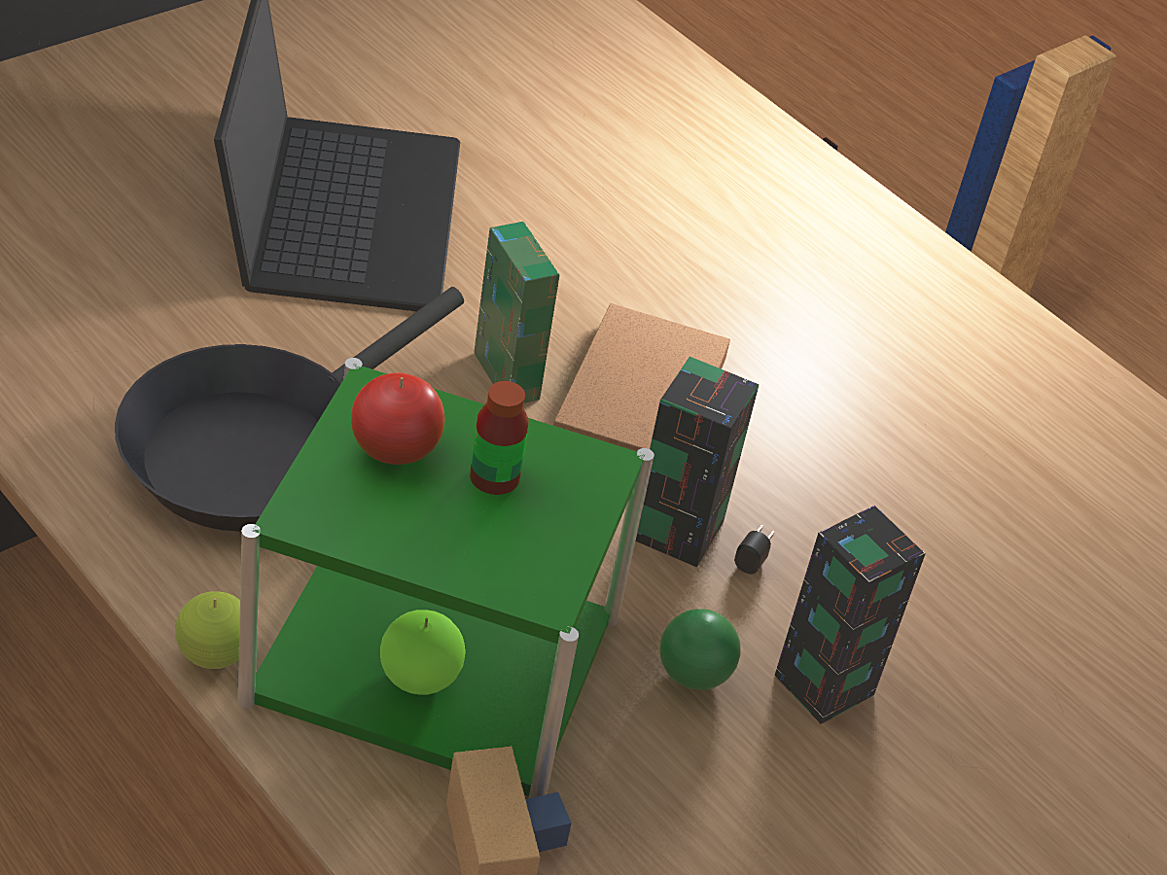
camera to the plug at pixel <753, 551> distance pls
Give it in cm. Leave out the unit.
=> 198
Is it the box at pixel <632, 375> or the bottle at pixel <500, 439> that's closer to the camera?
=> bottle
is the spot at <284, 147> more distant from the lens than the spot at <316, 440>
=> yes
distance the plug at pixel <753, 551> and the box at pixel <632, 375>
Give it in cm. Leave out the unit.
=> 26
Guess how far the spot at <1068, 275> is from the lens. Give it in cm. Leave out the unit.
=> 379
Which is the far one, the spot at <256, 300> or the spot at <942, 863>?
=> spot at <256, 300>
